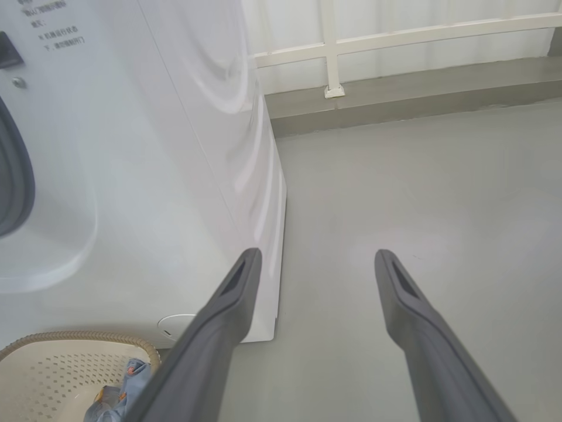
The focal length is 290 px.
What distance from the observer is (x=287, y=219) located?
66.8 cm

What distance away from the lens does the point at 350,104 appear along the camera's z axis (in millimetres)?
903

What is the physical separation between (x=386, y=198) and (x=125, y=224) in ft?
1.769

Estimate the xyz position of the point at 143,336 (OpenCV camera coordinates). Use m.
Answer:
(-0.201, 0.184, 0.437)

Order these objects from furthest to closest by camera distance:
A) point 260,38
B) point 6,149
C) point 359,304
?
1. point 260,38
2. point 359,304
3. point 6,149

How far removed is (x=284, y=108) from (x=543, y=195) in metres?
0.746

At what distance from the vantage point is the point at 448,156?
70.6cm

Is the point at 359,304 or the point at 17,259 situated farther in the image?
the point at 359,304

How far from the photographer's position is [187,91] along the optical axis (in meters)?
0.258

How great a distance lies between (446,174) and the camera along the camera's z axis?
662mm

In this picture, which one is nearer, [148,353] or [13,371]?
[148,353]

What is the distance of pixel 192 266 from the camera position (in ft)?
1.044

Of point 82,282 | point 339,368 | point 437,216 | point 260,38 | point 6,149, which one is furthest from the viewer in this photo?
point 260,38

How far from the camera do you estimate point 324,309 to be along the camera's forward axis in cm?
48.0

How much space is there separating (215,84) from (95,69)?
5.96 inches

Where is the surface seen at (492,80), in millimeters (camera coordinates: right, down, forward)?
(669, -417, 829)

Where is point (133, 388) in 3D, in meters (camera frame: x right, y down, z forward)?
(-0.185, 0.223, 0.371)

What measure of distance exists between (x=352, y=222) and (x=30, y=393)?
60.6 cm

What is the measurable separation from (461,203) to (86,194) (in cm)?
64.7

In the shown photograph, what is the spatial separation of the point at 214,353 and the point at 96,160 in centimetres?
22.4

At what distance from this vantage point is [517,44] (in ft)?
2.905

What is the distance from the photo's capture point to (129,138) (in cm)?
22.0
